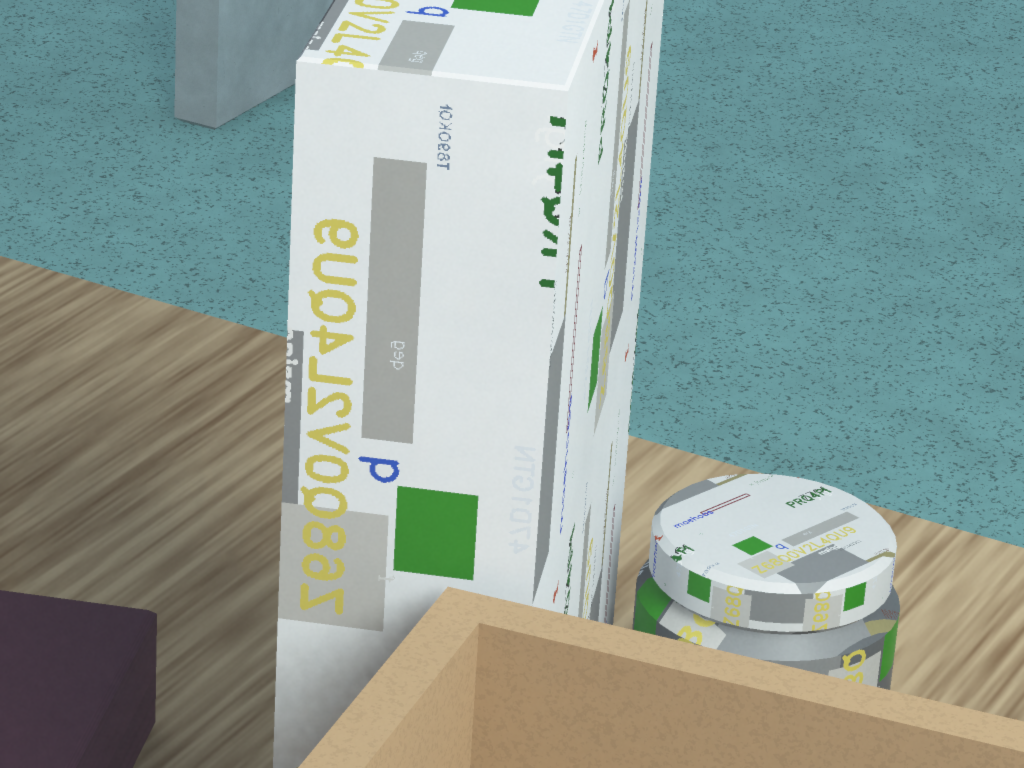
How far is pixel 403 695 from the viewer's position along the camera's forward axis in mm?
686

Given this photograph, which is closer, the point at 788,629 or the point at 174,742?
the point at 788,629

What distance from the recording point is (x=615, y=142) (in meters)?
0.792

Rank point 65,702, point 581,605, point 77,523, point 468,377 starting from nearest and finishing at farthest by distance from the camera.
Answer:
point 468,377
point 581,605
point 65,702
point 77,523

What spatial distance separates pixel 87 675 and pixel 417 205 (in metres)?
0.284

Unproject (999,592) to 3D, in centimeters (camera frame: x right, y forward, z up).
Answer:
(15.3, 109.1, -6.5)

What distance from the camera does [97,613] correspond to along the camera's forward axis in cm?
96.8

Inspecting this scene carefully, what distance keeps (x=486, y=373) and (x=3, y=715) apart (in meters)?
0.260

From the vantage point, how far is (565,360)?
0.738 meters

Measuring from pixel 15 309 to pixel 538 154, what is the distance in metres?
0.579

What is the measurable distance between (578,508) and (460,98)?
154 millimetres

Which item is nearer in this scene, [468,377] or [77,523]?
[468,377]

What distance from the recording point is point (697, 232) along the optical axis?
112.69 inches

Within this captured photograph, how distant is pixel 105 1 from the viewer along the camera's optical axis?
3.275 metres

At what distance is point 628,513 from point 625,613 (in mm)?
65

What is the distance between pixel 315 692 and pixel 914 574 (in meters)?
0.389

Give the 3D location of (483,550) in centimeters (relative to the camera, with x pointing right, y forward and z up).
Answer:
(-0.6, 72.6, -3.5)

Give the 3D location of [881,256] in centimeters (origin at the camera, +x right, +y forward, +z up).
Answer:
(30.1, 284.0, 10.4)

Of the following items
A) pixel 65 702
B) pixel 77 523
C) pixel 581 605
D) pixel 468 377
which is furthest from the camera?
pixel 77 523

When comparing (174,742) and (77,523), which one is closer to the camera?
(174,742)

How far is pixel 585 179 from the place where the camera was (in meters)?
0.734

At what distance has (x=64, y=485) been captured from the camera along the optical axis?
1.118 metres

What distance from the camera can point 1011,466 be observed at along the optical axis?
2.511 m
